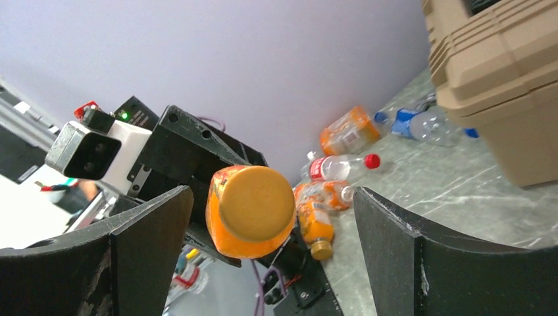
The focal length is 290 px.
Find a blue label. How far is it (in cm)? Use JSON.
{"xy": [405, 114], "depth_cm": 60.9}
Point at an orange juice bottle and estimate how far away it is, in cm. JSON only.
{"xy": [316, 227], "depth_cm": 57.1}
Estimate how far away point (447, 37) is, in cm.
37.8
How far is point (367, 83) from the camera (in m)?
0.790
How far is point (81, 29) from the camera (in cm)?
63.6
